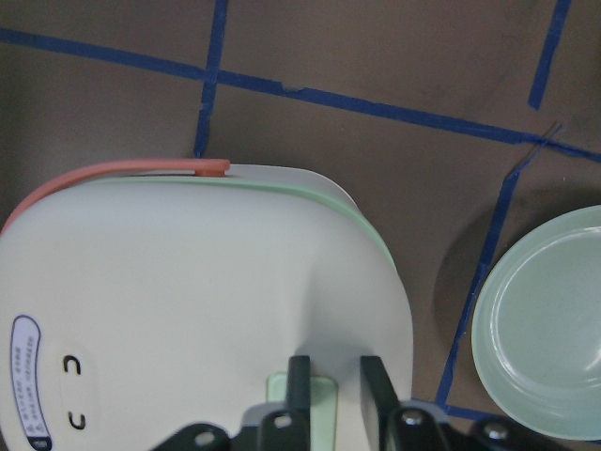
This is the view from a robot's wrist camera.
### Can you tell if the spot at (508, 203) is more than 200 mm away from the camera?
Yep.

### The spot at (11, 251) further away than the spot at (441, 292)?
Nope.

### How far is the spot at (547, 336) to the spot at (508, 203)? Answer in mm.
117

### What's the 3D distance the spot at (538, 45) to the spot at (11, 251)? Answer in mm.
353

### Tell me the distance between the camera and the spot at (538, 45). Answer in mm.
317

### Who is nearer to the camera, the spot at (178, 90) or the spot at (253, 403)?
spot at (253, 403)

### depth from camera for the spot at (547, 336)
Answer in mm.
358

